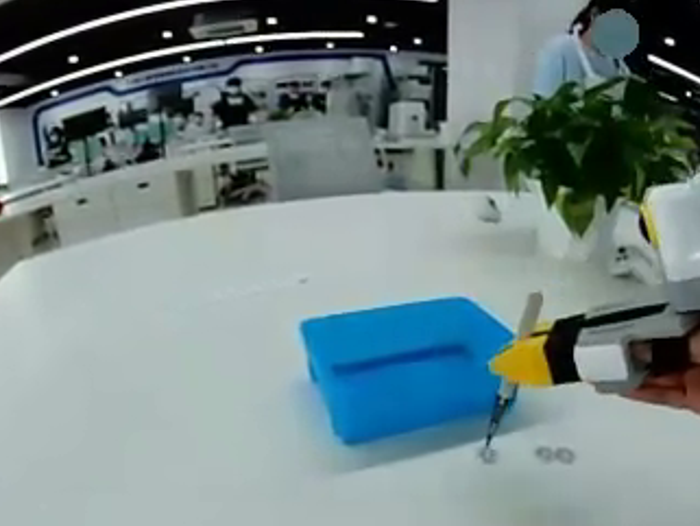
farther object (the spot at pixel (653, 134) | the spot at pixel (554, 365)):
the spot at pixel (653, 134)
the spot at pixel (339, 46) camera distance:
504 cm
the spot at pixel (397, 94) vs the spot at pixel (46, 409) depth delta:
484 cm
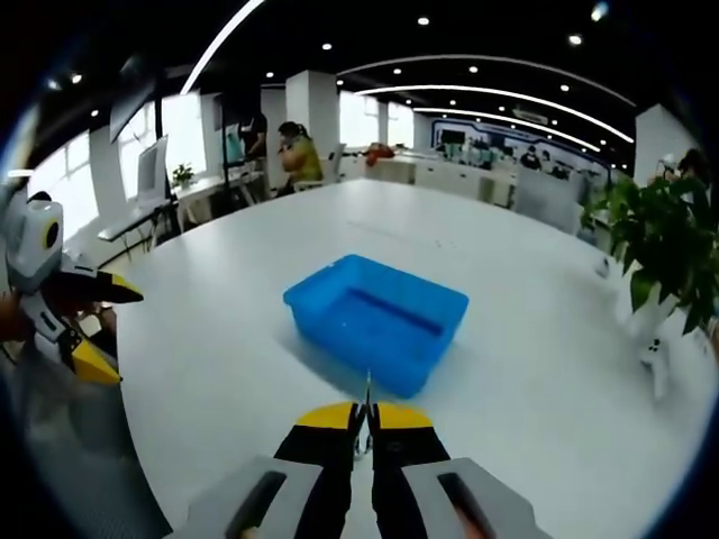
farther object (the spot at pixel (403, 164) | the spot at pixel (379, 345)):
the spot at pixel (403, 164)
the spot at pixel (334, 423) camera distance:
8 cm
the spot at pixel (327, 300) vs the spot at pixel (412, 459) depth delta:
24 cm
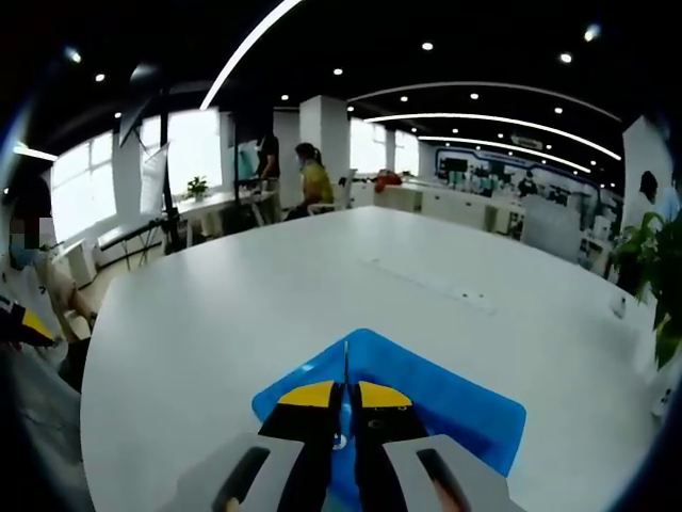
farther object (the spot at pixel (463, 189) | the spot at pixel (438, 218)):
the spot at pixel (463, 189)
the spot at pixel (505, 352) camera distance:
22 cm
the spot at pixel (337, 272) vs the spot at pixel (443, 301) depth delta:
10 cm
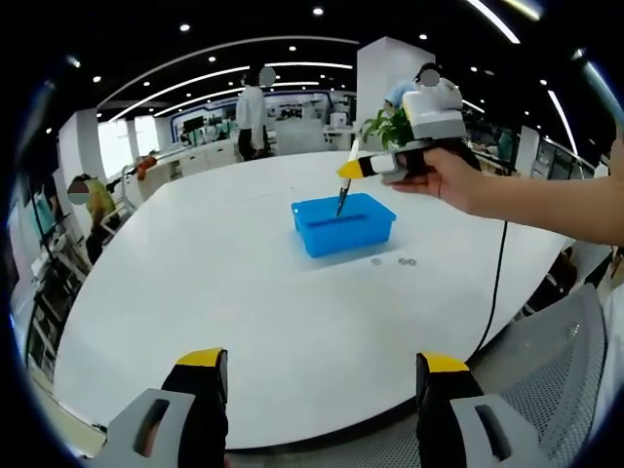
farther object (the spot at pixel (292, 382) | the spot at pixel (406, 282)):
the spot at pixel (406, 282)
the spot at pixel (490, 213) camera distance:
18 cm
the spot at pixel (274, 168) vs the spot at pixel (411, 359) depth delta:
62 cm
